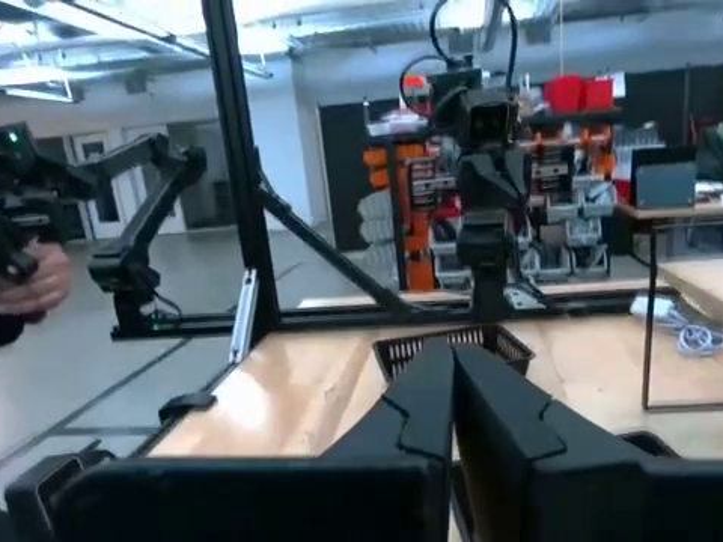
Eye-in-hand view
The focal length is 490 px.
further back: pixel (684,213) or pixel (499,184): pixel (684,213)
pixel (574,95) distance from viewpoint (feet): 6.7
pixel (677,60) depth beyond pixel (131,331) (feet): 9.8
pixel (677,60) / pixel (562,475) distance (feet): 16.2
measured depth of pixel (187,118) (feet): 15.4
